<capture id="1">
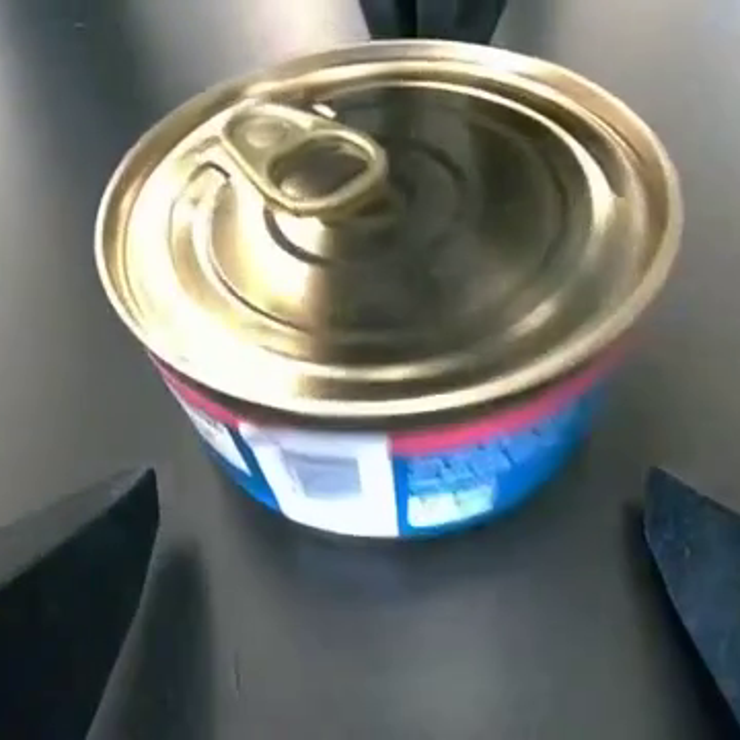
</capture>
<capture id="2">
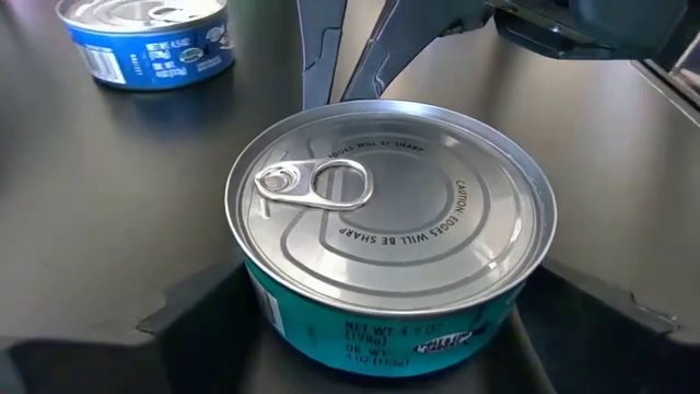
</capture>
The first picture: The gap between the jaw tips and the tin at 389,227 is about 43 millimetres.
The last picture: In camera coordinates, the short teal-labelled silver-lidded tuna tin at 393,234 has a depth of 82 millimetres.
